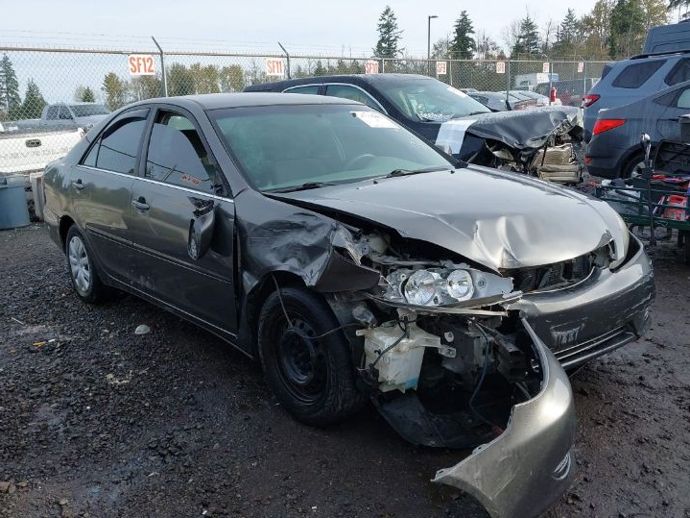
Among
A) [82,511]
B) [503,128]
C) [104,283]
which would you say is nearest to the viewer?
[82,511]

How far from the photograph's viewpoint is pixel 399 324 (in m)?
2.84

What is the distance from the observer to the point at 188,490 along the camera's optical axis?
2.94m

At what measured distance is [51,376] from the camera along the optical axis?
421 centimetres

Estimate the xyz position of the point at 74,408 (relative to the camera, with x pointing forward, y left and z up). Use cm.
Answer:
(375, 158, -88)

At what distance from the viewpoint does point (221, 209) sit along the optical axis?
363cm

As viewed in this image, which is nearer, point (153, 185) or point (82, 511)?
point (82, 511)

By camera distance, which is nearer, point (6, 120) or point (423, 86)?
point (423, 86)

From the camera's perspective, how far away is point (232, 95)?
449 cm

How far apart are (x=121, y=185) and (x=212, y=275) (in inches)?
52.8

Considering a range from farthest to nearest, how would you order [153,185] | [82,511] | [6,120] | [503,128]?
[6,120] > [503,128] > [153,185] > [82,511]

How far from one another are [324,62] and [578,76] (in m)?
21.5

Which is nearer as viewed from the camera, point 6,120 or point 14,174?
point 14,174

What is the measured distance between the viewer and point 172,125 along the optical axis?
428cm

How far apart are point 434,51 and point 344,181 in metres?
49.2

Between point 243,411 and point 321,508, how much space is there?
3.28ft

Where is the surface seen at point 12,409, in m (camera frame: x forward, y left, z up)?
(3.76, 1.95, -0.88)

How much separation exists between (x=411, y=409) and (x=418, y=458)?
0.31 meters

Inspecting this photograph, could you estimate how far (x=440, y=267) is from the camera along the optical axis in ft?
9.43

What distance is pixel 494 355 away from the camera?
109 inches

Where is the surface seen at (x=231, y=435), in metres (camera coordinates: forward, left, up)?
(3.38, 0.60, -0.93)

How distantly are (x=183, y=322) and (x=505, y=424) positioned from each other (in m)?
2.93

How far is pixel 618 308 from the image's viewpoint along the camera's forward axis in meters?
3.25
